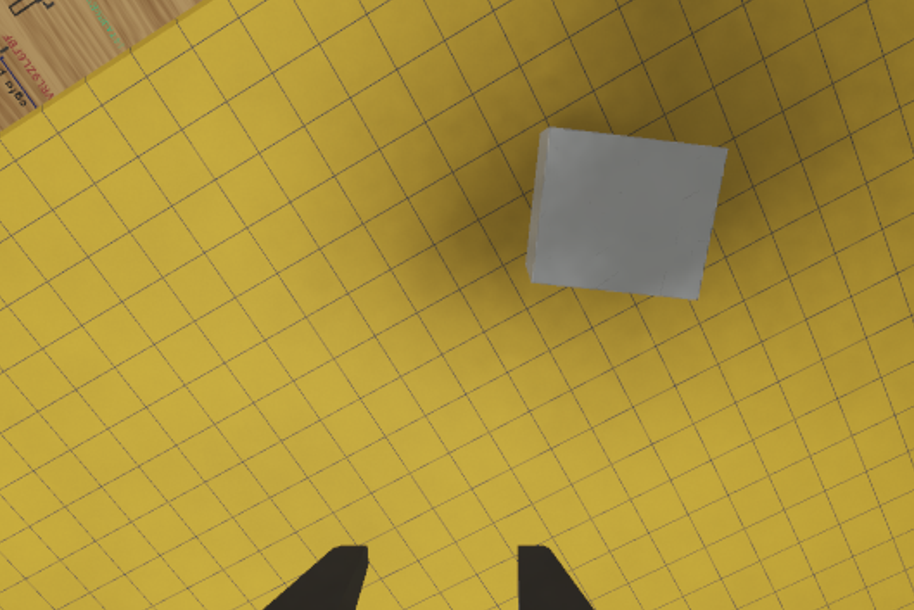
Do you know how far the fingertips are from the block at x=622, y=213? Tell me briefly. The block at x=622, y=213 lies roughly 10.0 centimetres from the fingertips.
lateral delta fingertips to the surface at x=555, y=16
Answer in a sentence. The lateral shift required before the jaws line up with the surface at x=555, y=16 is 2.4 centimetres to the right.
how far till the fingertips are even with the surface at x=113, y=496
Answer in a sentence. To be level with the surface at x=113, y=496, the gripper must still advance 11.0 centimetres.
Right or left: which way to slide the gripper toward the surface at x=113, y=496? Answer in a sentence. The lateral correction needed for the surface at x=113, y=496 is to the left.
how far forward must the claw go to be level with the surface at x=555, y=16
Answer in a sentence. To be level with the surface at x=555, y=16, the gripper must still advance 11.2 centimetres.
